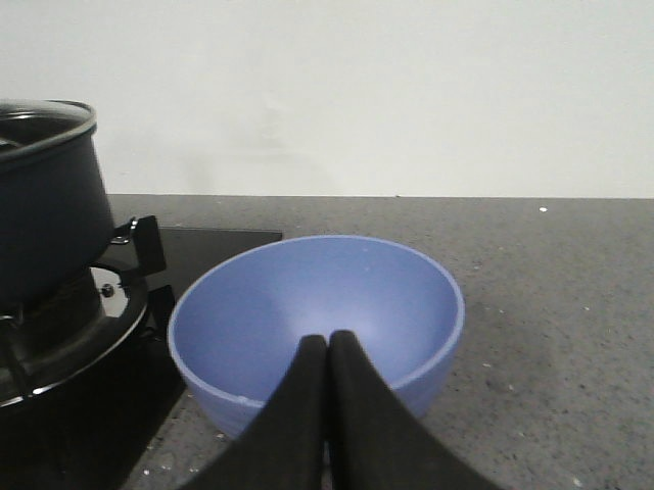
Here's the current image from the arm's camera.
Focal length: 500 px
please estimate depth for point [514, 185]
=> 546 mm or so.
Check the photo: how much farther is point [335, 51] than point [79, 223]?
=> Close to 203 mm.
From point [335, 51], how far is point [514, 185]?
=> approx 239 mm
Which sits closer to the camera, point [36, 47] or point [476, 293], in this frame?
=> Point [476, 293] is nearer the lens.
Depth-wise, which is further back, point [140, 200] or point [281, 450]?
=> I'd go with point [140, 200].
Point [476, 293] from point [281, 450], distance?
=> That's roughly 334 mm.
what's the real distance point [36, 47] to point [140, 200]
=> I get 205 mm.
